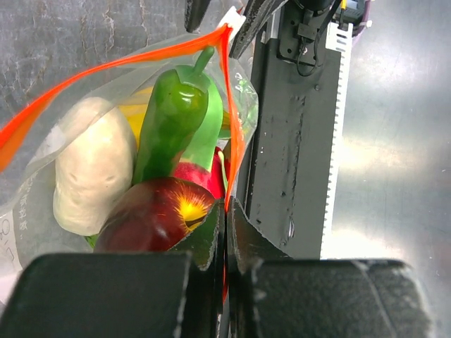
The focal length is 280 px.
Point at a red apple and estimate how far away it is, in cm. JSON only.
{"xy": [160, 210], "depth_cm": 15.0}
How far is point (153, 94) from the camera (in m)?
0.149
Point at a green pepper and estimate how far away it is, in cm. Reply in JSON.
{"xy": [177, 107], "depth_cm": 14.4}
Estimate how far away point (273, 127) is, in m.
0.378
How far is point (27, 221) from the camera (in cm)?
31.2
